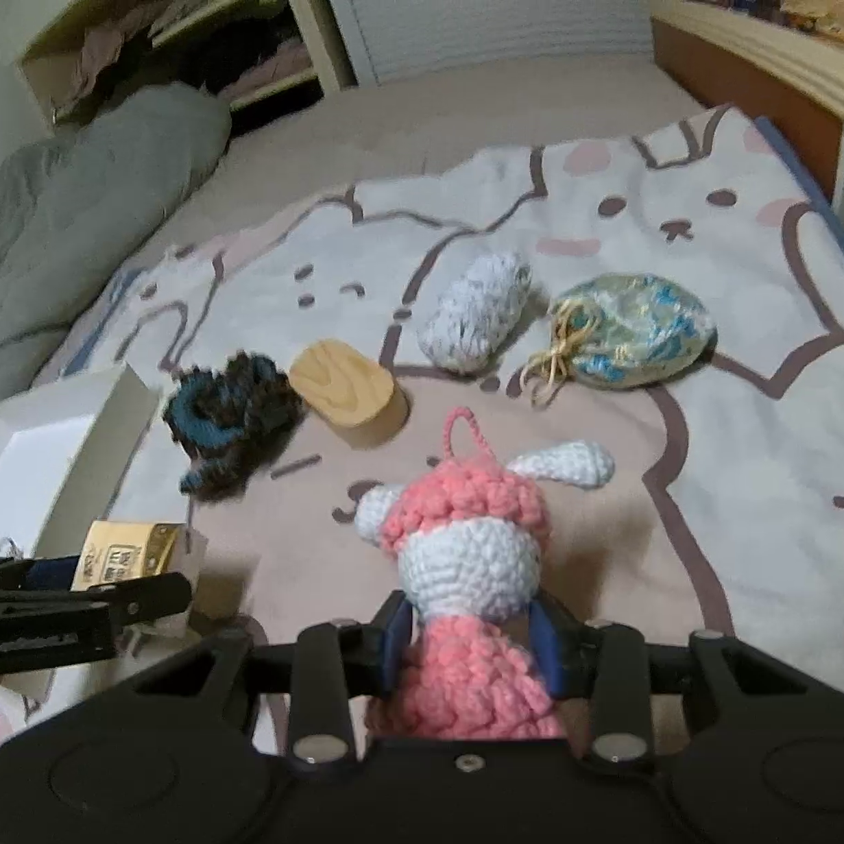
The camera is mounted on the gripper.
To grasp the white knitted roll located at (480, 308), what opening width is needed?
1.7 in
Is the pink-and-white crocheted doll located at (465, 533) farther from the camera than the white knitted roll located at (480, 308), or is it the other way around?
the white knitted roll
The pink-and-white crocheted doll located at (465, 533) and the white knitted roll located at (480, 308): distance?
6.9 in
